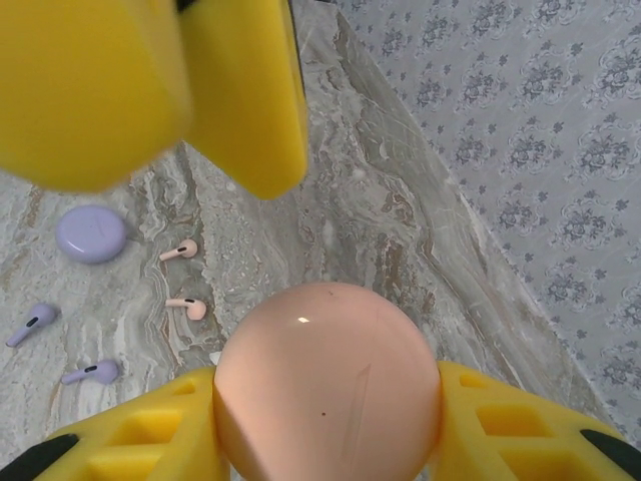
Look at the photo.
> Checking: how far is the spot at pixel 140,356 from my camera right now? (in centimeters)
Roughly 29.3 centimeters.
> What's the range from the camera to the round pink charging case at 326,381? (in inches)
Close to 2.9 inches.
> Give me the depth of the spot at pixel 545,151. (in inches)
Looks like 19.4 inches.
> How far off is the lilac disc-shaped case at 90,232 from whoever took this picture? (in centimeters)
The camera is 30.6 centimeters from the lilac disc-shaped case at 90,232.
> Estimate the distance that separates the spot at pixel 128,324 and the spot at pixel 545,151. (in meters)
They're about 0.507 meters apart.
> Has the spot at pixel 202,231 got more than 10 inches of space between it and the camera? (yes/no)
yes
